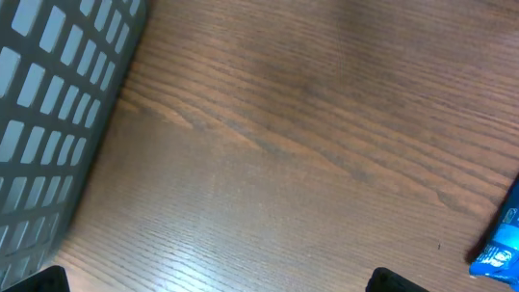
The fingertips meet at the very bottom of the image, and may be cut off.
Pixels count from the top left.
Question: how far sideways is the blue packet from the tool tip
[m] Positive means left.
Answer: -0.242

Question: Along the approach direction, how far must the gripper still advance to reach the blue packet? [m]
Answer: 0.135

